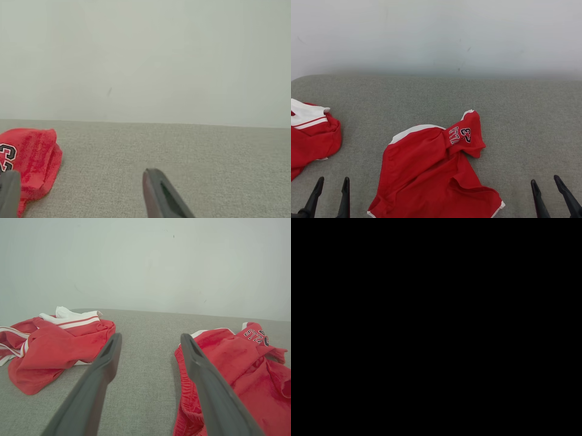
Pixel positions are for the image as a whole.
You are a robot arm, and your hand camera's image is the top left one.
Guess how far point x=83, y=117 is from the lens.
About 68.8 centimetres

How far is point x=250, y=146 from me, looking through this camera?
About 40.5 centimetres

How far does the camera sit from point x=200, y=14?
About 61.1 centimetres

Give me the range from the camera to point x=104, y=124.
About 48.5 centimetres

Give me the depth of point x=268, y=25.
About 60.7 centimetres

Looking at this photo, what's the depth of point x=246, y=102?
About 64.8 centimetres

how far away is point x=8, y=115 from the camera in this shot
About 70.5 centimetres

Estimate how far point x=246, y=102 lies from point x=268, y=25 in the physical scene.
About 13.7 centimetres

